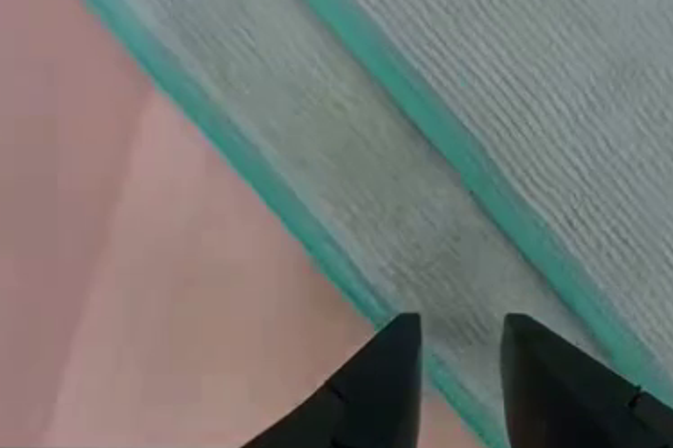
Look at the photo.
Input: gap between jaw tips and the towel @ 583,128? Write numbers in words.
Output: five centimetres
